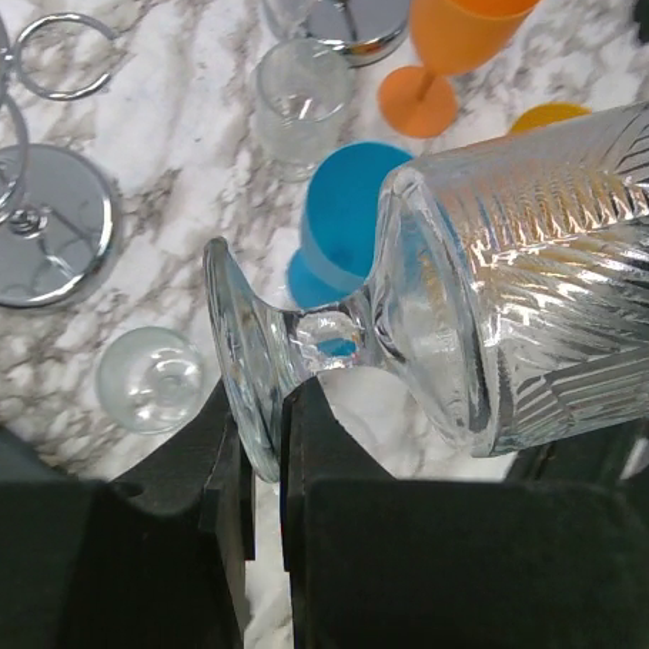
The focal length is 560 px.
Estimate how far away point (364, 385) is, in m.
0.473
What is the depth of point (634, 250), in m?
0.095
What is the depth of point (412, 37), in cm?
41.9
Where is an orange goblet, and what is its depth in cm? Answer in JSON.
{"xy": [458, 10], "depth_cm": 35.7}
